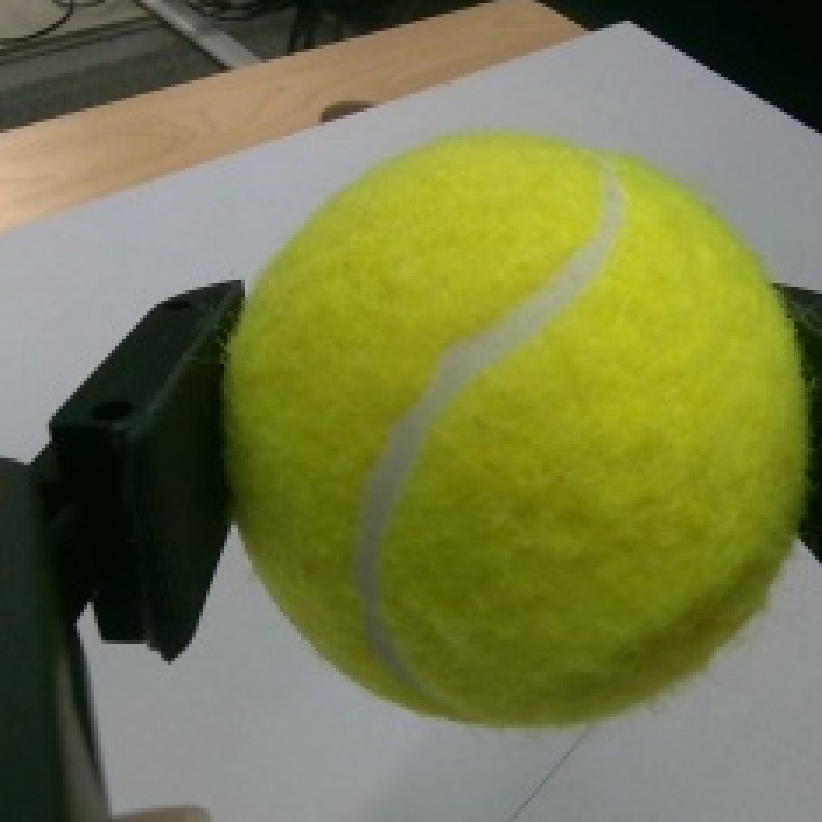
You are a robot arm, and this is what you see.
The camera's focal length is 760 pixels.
How much is the width of the tennis ball (mm)?
Answer:
65
